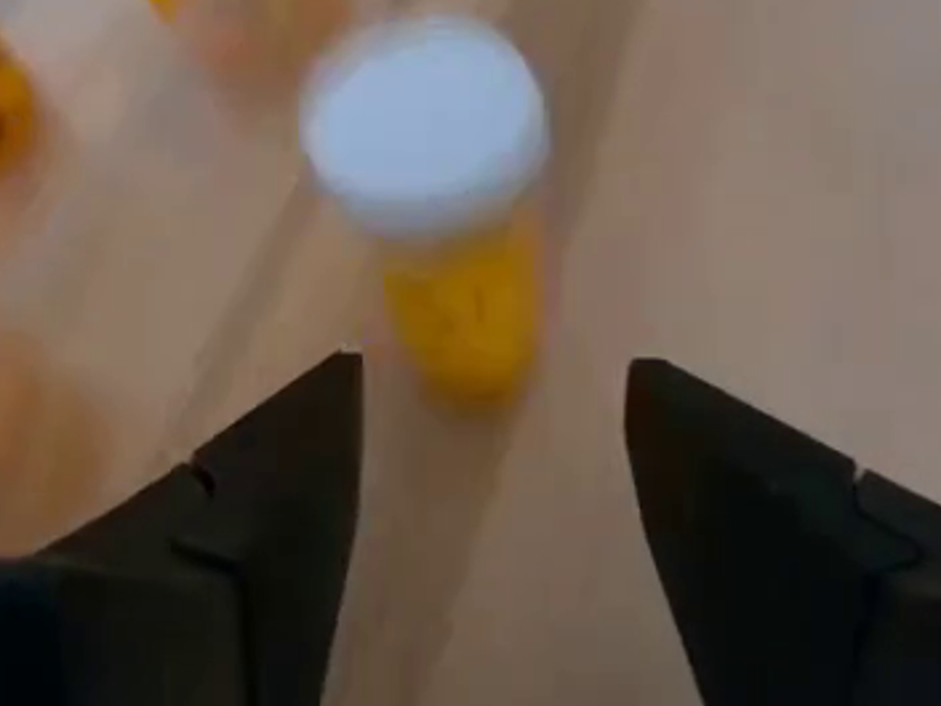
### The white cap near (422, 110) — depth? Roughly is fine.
9 cm

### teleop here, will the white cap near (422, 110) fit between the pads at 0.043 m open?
yes

